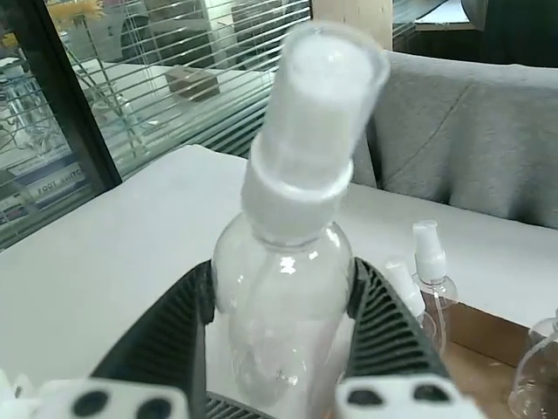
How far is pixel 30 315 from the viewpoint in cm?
49.2

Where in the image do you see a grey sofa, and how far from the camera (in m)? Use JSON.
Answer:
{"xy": [471, 132], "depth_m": 0.441}

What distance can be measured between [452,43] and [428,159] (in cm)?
109.6

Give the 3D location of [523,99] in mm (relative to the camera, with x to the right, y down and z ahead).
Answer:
(233, -110, 391)

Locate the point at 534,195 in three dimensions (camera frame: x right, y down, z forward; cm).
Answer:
(27.3, -1.6, 43.9)

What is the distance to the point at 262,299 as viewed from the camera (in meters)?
0.116

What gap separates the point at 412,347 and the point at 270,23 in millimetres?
1086

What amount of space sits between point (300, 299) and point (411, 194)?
46.6 centimetres

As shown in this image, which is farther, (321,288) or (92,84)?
(92,84)

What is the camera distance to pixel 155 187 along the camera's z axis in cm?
70.8

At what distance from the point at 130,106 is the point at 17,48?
22.6 cm

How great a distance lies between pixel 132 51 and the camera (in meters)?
0.819

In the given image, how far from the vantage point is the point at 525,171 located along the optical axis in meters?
0.426

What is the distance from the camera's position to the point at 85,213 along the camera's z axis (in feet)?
2.220

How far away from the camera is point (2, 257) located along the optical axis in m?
0.611

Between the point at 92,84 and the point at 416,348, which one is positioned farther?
the point at 92,84

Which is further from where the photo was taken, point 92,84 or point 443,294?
point 92,84

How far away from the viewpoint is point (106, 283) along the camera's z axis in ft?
1.707
